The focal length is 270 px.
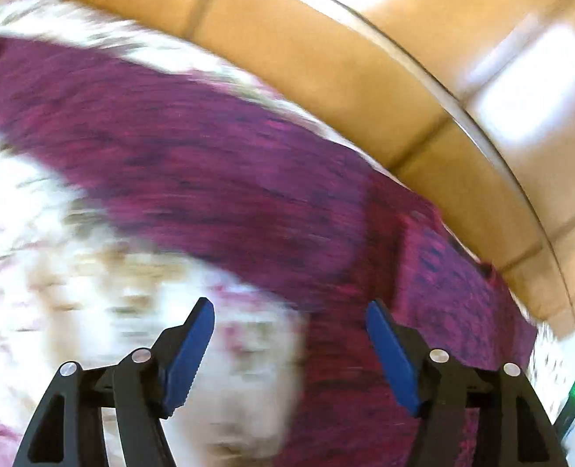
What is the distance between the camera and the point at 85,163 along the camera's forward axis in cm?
12.0

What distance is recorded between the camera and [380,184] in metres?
0.240

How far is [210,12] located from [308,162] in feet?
1.014

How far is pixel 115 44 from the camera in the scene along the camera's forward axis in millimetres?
194

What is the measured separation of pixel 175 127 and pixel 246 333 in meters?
0.134

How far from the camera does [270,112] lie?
0.694 ft

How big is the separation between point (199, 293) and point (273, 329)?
0.152 feet

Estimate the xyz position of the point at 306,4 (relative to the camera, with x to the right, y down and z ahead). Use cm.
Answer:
(2.4, -30.0, 25.6)

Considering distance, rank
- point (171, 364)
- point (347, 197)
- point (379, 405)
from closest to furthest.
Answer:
point (171, 364) < point (379, 405) < point (347, 197)

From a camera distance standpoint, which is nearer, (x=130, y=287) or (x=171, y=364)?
(x=171, y=364)

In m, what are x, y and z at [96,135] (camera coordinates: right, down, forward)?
(-0.118, -0.061, 0.128)

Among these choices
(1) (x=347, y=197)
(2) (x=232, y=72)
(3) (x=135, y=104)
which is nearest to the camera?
(3) (x=135, y=104)

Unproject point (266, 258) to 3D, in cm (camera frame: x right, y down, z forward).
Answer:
(-1.1, 1.4, 14.5)

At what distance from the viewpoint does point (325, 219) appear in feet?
0.578

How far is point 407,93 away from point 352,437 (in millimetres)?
386

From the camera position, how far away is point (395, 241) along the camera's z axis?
207 millimetres

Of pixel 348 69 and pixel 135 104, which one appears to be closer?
pixel 135 104

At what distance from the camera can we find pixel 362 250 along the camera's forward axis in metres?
0.182

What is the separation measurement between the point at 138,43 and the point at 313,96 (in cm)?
24.9

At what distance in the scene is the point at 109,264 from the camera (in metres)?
0.117

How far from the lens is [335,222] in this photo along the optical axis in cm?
18.0

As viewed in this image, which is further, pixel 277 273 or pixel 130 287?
pixel 277 273

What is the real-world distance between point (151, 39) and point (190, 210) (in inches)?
10.65
